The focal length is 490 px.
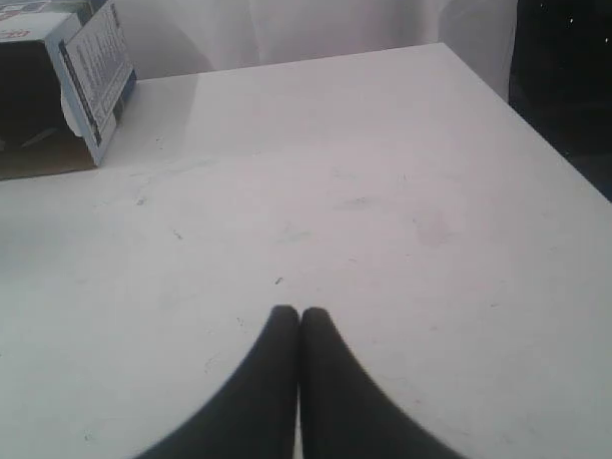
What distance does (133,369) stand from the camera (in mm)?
301

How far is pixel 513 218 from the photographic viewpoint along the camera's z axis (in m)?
0.37

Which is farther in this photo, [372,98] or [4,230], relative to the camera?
[372,98]

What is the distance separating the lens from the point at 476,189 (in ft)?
1.31

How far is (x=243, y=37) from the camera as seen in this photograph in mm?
686

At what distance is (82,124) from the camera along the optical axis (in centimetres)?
46.6

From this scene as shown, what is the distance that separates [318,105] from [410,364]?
1.162ft

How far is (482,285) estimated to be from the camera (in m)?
0.32

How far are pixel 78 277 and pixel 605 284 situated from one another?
359 millimetres

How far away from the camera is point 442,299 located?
1.034 ft

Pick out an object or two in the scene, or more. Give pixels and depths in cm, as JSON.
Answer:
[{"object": "box", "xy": [45, 79], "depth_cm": 43.1}]

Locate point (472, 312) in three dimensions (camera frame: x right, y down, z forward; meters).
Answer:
(0.101, 0.050, 0.305)

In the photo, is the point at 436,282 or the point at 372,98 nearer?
the point at 436,282

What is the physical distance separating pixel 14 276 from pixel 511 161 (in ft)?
1.35

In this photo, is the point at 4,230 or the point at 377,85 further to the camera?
the point at 377,85

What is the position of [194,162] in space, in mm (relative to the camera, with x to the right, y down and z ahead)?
(-110, -66, 487)

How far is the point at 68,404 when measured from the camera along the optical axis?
287 millimetres

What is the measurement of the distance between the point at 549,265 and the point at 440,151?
15.9cm
